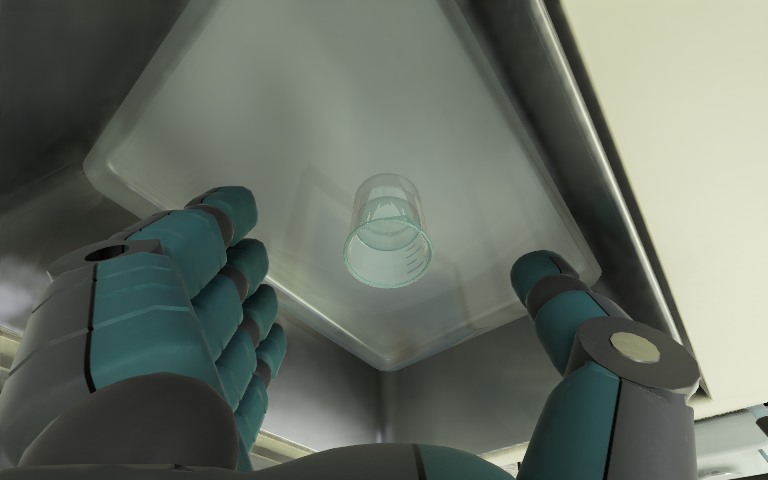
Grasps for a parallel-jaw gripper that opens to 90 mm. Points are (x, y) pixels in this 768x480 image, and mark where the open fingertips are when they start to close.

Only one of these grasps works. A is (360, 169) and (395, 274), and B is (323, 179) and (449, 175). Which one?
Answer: A

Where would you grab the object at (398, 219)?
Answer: [[331, 228], [443, 226]]

